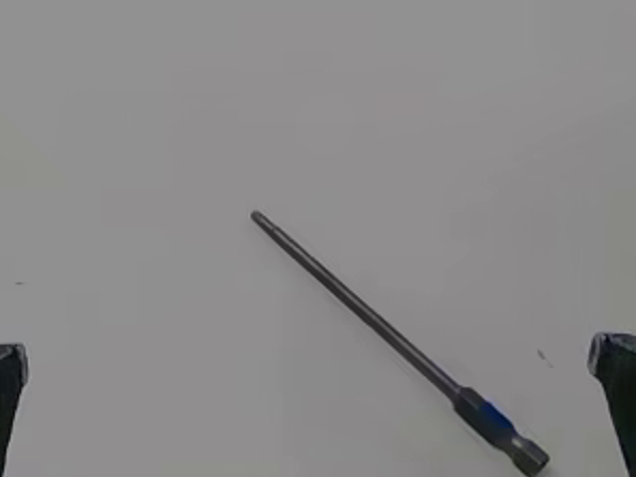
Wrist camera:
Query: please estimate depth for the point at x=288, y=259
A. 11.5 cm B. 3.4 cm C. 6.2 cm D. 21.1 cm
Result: D
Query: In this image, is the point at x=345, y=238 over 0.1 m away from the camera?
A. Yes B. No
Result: A
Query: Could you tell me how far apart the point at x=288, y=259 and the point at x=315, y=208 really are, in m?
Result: 0.018 m.
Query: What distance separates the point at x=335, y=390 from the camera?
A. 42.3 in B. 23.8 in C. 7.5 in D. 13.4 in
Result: C
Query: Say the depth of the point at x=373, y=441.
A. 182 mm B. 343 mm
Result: A
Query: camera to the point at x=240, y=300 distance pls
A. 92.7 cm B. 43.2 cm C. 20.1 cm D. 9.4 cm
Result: C
